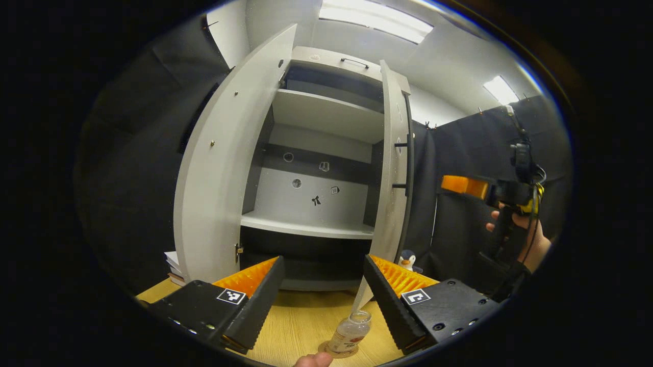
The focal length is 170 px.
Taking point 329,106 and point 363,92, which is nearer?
point 329,106

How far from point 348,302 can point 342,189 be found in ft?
1.73

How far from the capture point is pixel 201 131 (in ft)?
0.41

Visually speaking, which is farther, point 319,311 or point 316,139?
point 316,139

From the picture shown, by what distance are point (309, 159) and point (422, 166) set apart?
913mm

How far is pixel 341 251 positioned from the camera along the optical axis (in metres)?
0.66

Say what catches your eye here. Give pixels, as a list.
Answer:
- toy penguin [406,260]
- bottle [349,332]
- coaster [348,354]
- wooden table [301,326]

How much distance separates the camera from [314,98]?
1.439 feet

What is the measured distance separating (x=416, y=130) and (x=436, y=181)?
0.49 meters

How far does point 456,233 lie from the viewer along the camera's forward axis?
87.1 cm

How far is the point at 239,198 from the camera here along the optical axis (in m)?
0.32

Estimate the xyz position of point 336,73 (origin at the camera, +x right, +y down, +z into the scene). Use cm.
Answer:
(2.4, -45.5, 45.3)

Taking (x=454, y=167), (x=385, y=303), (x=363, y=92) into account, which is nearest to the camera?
(x=385, y=303)

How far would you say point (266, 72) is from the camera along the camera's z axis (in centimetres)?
24.4

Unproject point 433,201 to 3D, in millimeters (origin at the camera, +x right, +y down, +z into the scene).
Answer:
(825, 135, 1132)

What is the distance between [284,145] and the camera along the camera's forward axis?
2.069ft

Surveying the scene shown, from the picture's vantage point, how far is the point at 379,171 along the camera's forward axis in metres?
0.64

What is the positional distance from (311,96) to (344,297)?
2.693ft
